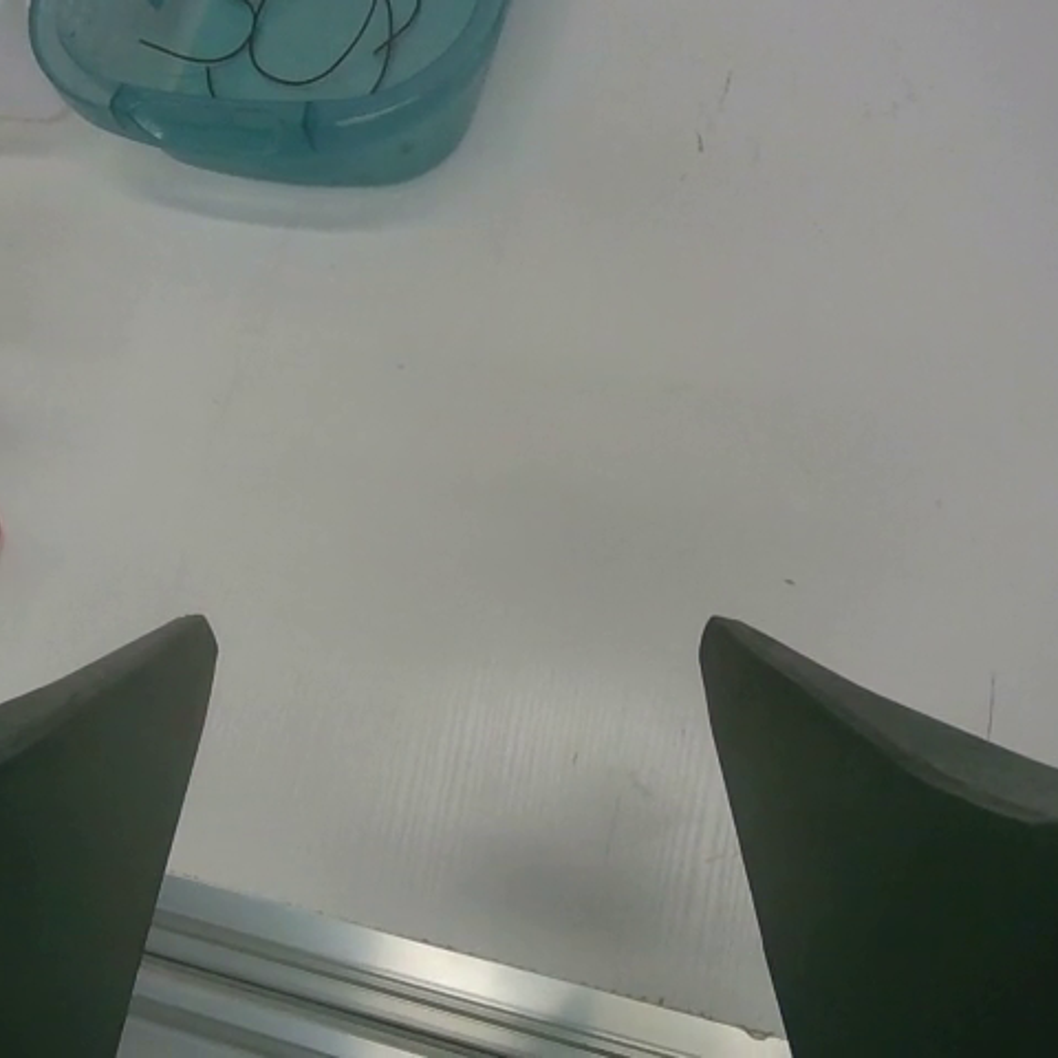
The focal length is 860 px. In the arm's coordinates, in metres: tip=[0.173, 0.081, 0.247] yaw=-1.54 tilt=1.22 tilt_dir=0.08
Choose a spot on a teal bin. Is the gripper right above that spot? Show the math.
Teal bin: pixel (393, 115)
Going straight down, the gripper lands at: (530, 758)
Error right in the image ≈ -0.049 m
Error up in the image ≈ 0.276 m
Image right, in the arm's axes = (cos(yaw), sin(yaw)) = (cos(-1.54), sin(-1.54)) = (0.031, -1.000)
Image up, in the arm's axes = (-sin(yaw), cos(yaw)) = (1.000, 0.031)
Move = error right · image right + error up · image up = -0.049 · (0.031, -1.000) + 0.276 · (1.000, 0.031) = (0.274, 0.058) m
New position = tip + move = (0.173, 0.081) + (0.274, 0.058) = (0.447, 0.139) m
Distance to move = √(0.274² + 0.058²) = 0.280 m
Lined up (within 0.02 m)? 0.280 ≥ 0.02, so no
